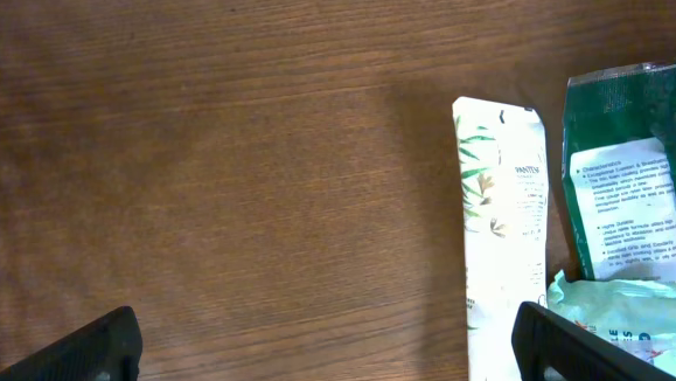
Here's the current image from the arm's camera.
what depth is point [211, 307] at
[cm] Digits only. 23.4
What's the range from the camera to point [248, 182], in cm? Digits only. 23.8
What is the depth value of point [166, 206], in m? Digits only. 0.237
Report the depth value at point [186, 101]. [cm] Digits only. 24.1
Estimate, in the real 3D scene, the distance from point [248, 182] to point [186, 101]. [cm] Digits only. 6.7
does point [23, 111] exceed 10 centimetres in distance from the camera Yes.
